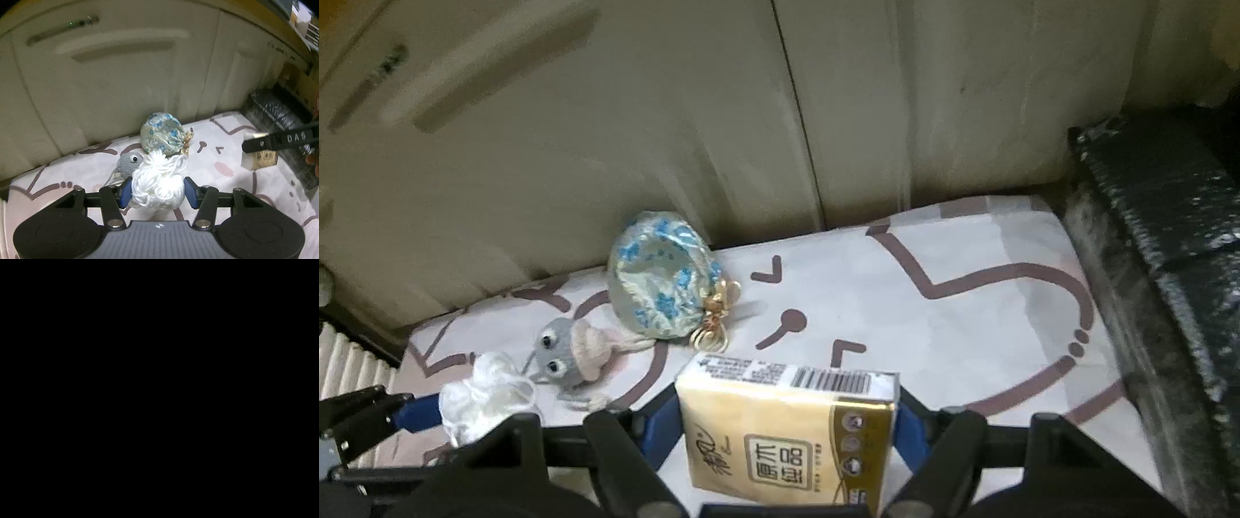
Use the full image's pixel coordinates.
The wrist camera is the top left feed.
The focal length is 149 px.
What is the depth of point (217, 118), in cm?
39.2
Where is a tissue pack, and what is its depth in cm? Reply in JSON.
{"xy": [259, 159], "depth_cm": 18.5}
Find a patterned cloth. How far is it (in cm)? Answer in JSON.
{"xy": [223, 179], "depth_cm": 27.7}
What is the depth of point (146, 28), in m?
0.171
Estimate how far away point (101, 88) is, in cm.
22.1
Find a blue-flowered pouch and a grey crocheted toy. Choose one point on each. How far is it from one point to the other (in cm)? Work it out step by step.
Blue-flowered pouch: pixel (162, 135), depth ≈ 29.4 cm
Grey crocheted toy: pixel (129, 163), depth ≈ 24.2 cm
Offset in the image plane ≈ 7.4 cm
Depth offset = 29.4 − 24.2 = 5.2 cm
Total distance = √(offset in the image plane² + depth offset²) = √(7.4² + 5.2²) = 9.0 cm
